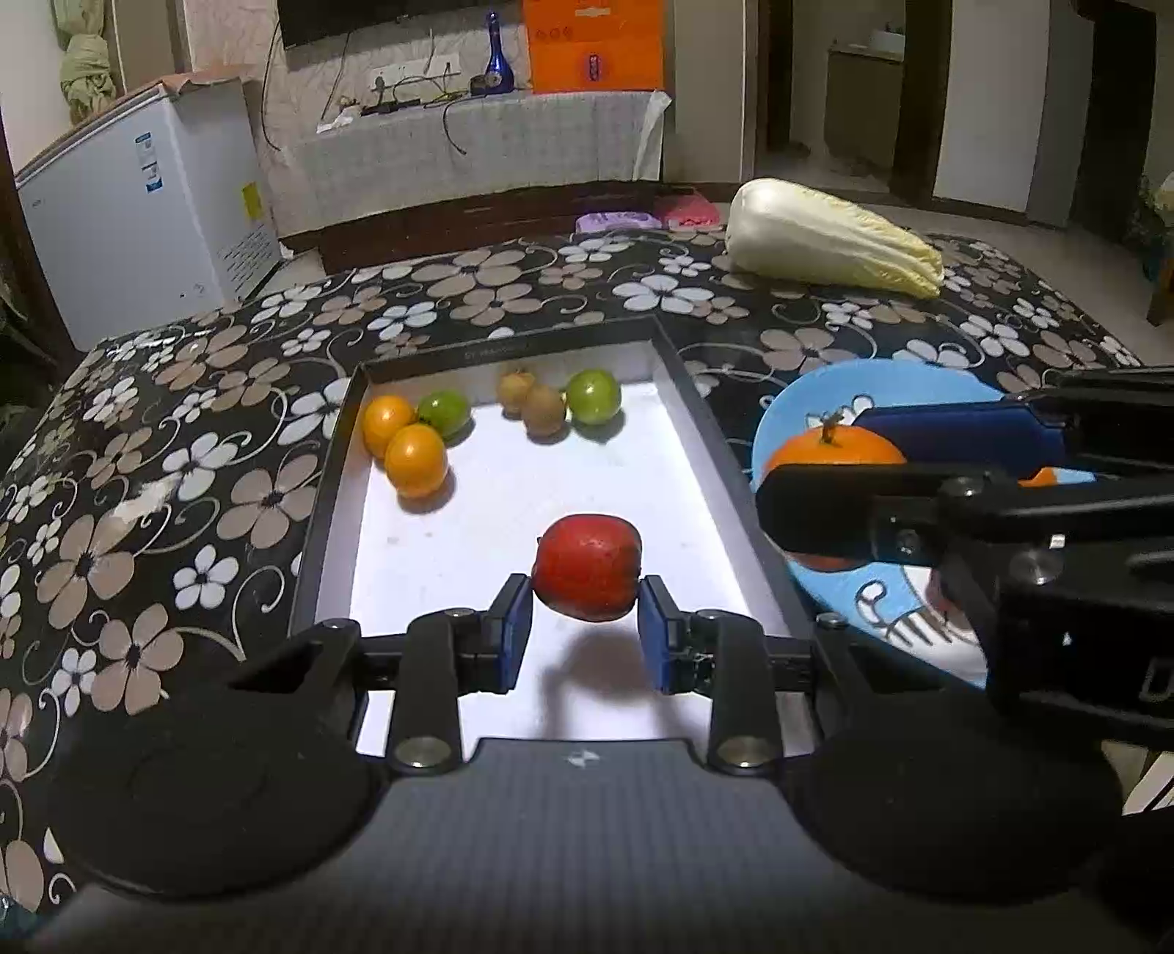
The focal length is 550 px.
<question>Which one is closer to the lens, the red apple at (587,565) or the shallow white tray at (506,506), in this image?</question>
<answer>the red apple</answer>
